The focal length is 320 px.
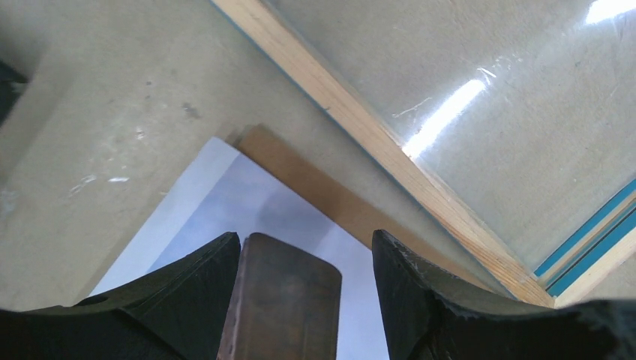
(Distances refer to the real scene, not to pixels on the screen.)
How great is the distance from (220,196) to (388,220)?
96 mm

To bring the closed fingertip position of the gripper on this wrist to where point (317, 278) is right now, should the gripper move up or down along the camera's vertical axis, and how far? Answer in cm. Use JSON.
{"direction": "down", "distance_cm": 3.1}

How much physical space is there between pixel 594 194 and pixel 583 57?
0.279ft

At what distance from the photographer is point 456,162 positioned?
0.613ft

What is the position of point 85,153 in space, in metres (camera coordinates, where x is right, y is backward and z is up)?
(-0.121, -0.163, 0.015)

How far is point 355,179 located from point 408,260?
81 millimetres

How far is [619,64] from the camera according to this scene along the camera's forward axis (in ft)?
0.604

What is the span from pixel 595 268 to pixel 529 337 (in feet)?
0.670

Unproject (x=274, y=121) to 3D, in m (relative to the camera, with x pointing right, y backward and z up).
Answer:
(-0.026, -0.170, 0.032)

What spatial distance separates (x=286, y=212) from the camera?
17.7 cm

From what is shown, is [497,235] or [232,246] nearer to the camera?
[232,246]

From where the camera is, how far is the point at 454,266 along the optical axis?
0.664ft

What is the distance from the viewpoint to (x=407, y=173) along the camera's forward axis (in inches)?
6.51

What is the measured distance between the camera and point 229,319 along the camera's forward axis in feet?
0.625

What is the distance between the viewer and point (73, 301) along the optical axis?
18.0 cm

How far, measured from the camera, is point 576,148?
0.194 meters

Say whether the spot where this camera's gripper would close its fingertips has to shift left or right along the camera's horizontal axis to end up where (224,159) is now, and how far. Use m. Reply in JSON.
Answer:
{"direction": "left", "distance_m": 0.043}

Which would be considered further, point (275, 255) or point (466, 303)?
point (275, 255)

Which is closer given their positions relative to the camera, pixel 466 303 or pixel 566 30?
pixel 466 303

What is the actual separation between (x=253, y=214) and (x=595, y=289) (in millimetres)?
238

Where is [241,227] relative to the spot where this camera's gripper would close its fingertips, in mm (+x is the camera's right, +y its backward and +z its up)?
(-37, -29, 1)

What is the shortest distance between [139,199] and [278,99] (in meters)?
0.092

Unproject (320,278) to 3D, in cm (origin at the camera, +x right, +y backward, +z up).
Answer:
(-0.1, -19.0, -5.6)

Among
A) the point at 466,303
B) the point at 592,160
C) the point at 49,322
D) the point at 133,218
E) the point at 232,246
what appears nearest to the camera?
the point at 49,322

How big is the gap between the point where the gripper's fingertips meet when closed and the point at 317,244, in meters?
0.038

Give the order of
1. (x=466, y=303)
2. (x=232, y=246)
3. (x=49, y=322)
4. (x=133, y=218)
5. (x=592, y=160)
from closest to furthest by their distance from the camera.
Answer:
(x=49, y=322) → (x=466, y=303) → (x=232, y=246) → (x=133, y=218) → (x=592, y=160)

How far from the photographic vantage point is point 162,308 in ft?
0.242
